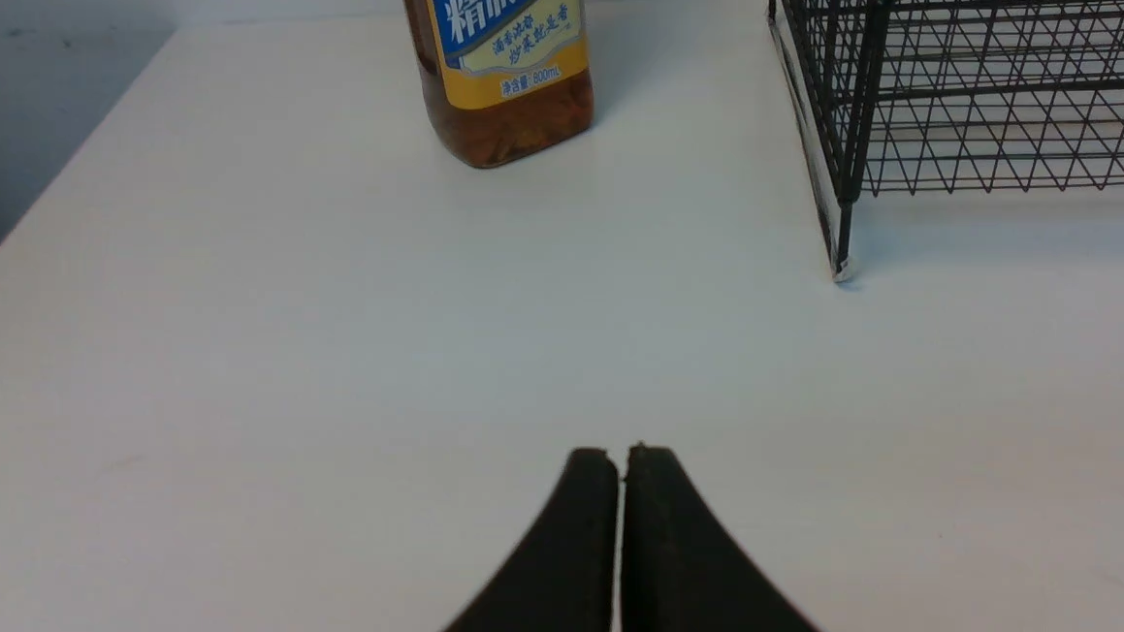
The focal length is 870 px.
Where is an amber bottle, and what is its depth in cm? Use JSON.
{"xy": [497, 15], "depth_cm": 38.3}
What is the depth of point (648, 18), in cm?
54.8
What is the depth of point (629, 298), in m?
0.35
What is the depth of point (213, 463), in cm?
30.1
